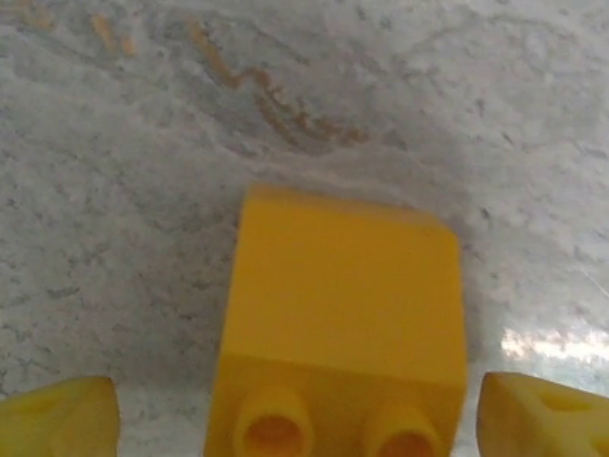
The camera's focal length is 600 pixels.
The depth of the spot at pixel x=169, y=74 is 9.2 cm.
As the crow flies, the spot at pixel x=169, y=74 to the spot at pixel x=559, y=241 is 7.1 cm.
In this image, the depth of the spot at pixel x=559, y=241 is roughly 10.4 cm.
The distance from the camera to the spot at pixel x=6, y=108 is 9.2 cm.
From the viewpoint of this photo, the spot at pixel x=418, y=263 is 8.7 cm away.
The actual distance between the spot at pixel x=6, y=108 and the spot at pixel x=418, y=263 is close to 6.8 cm.
